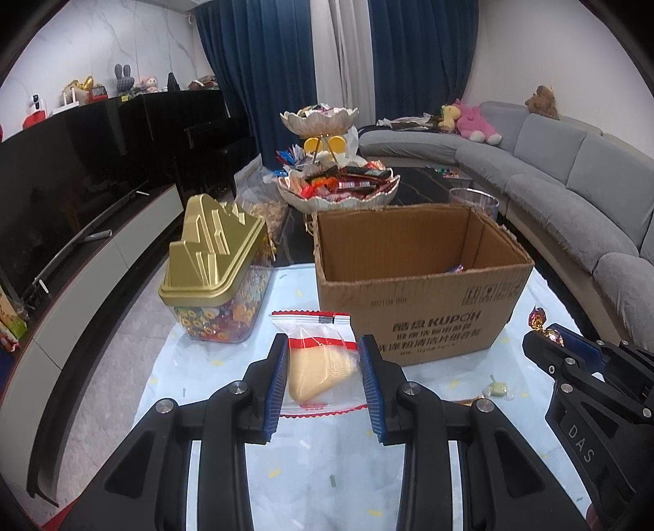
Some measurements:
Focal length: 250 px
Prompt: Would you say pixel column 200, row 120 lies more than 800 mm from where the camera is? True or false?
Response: true

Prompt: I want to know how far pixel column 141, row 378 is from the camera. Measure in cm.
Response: about 73.3 cm

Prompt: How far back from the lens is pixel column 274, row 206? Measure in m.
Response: about 0.673 m

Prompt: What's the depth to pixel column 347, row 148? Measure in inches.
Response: about 30.6 in

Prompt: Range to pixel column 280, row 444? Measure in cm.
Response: about 23.2 cm

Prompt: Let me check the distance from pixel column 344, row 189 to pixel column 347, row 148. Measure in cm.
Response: about 39.1 cm

